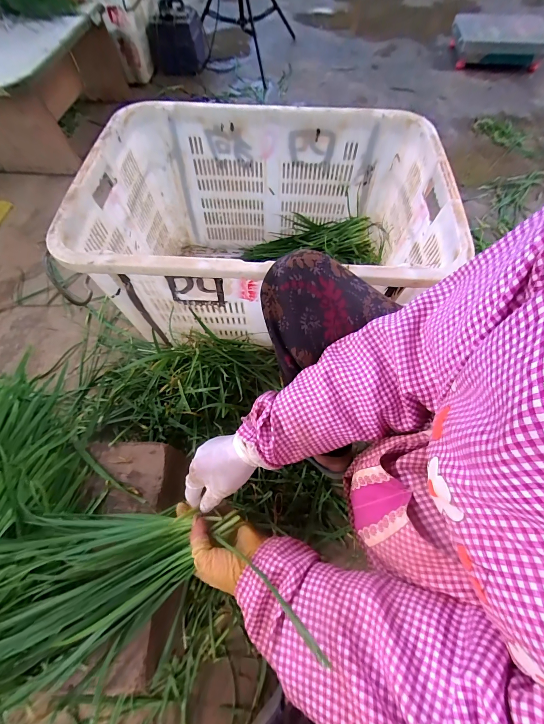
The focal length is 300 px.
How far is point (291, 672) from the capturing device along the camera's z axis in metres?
0.262

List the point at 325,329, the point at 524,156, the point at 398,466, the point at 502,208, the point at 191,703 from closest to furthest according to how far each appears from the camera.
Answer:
the point at 398,466 < the point at 325,329 < the point at 191,703 < the point at 502,208 < the point at 524,156

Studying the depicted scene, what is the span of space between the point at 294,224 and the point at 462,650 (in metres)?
0.908

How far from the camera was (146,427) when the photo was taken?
0.687 meters

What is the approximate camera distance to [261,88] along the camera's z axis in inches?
54.40

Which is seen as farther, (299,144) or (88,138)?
(88,138)

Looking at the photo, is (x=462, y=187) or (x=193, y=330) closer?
(x=193, y=330)

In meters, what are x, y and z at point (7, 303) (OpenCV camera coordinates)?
(-0.749, -0.165, 0.849)

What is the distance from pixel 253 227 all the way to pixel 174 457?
704 millimetres

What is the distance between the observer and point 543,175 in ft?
3.732

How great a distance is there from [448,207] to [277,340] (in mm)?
399

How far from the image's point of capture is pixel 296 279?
1.180ft

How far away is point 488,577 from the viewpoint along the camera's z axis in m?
0.184

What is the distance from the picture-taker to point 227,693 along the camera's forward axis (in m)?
0.502

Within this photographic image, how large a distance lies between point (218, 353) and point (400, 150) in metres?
0.629

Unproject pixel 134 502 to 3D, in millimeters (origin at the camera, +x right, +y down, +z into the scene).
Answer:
(-203, 207, 443)

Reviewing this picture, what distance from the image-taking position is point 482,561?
0.188 metres

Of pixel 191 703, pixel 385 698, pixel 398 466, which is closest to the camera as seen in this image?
pixel 385 698

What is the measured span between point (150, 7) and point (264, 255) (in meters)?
1.286

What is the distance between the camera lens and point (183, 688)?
50.1 cm

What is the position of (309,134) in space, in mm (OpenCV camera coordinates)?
(86, -516, 679)

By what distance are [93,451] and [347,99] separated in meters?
1.839

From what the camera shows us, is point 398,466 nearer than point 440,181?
Yes
